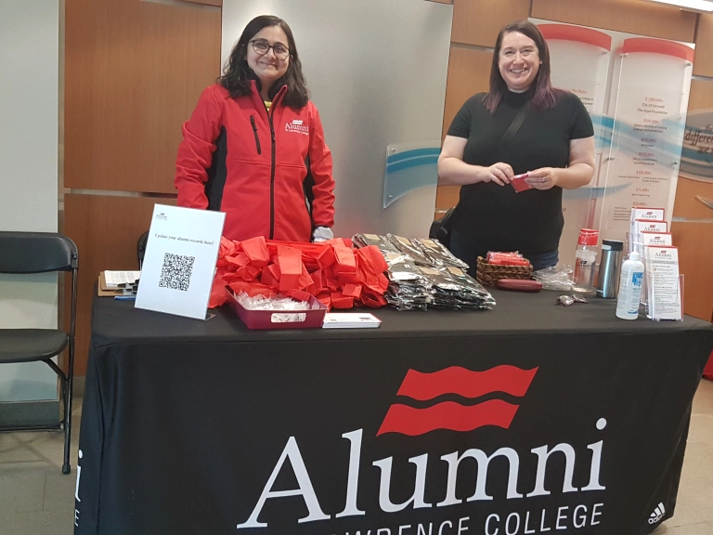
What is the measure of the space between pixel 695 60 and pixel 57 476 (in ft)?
13.5

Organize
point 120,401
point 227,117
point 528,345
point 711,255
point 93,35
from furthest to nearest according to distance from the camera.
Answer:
1. point 711,255
2. point 93,35
3. point 227,117
4. point 528,345
5. point 120,401

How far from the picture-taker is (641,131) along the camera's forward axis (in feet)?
12.7

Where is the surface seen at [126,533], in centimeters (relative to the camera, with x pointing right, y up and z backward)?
(-51, -60, -145)

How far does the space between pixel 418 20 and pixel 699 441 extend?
253 centimetres

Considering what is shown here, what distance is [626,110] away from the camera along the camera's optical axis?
3.82 metres

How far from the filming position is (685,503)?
2292 millimetres

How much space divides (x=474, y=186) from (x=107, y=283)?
4.80ft

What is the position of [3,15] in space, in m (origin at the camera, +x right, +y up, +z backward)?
(-1.36, 0.97, -2.52)

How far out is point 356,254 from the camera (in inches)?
69.8

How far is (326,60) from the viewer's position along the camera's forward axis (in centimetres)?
330

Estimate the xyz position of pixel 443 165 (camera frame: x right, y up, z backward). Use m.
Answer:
(0.35, 0.41, -2.55)

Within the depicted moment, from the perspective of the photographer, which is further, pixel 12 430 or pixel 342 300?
pixel 12 430

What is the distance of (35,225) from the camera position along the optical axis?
2671 mm

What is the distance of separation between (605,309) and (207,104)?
1.64 m

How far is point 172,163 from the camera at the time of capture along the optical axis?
3.19 meters

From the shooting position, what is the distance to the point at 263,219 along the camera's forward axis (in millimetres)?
2543

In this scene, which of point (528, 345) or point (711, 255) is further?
point (711, 255)

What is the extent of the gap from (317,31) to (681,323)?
90.3 inches

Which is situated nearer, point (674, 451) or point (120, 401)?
point (120, 401)

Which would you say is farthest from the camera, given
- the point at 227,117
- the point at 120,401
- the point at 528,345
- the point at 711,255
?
the point at 711,255

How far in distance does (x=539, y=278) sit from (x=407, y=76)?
165 cm

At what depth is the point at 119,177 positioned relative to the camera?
314 cm
